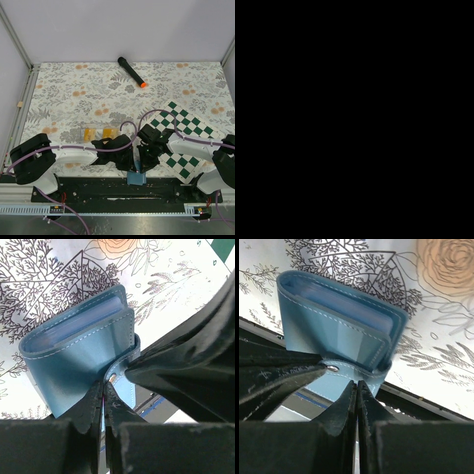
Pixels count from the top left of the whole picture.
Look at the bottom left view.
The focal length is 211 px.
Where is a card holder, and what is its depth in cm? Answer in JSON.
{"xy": [80, 349], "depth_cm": 11.8}
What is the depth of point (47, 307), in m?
0.119
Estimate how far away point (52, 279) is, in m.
0.113
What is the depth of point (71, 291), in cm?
12.3
